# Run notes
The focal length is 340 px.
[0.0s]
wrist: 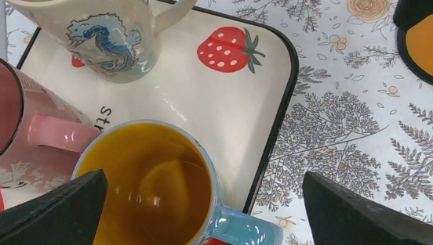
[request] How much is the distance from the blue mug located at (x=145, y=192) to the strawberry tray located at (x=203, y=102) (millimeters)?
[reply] About 99 millimeters.
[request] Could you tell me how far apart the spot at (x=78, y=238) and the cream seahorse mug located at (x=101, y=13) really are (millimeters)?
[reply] About 159 millimeters.
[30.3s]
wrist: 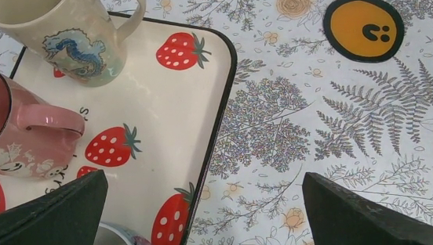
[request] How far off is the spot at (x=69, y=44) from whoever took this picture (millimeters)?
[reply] About 307 millimeters.
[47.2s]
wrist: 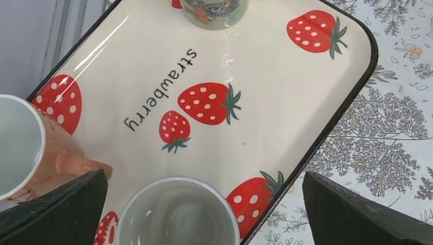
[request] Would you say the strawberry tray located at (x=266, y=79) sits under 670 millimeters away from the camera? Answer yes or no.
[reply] Yes.
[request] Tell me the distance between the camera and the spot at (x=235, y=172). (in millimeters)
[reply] About 330 millimeters.
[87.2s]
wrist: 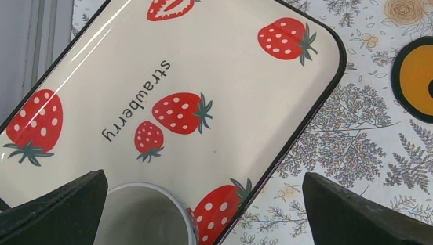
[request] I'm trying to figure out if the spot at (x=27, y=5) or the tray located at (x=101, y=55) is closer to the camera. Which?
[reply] The tray located at (x=101, y=55).
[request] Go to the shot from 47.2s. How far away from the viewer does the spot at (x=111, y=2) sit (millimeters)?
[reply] About 394 millimeters.
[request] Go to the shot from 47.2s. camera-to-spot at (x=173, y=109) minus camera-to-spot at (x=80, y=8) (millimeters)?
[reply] About -61 millimeters.
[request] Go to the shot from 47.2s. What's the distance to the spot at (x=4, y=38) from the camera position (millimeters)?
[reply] About 351 millimeters.
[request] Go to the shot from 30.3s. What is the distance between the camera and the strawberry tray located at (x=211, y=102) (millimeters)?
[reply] About 376 millimeters.
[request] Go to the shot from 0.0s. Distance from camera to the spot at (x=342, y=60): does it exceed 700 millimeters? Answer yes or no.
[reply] No.
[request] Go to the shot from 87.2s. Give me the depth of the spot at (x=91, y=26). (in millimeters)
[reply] About 388 millimeters.
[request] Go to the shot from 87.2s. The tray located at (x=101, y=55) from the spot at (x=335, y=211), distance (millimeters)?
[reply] About 342 millimeters.
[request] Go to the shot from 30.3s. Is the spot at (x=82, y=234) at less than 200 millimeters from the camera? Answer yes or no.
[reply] Yes.
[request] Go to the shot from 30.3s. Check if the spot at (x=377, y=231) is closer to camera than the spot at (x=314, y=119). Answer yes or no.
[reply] Yes.
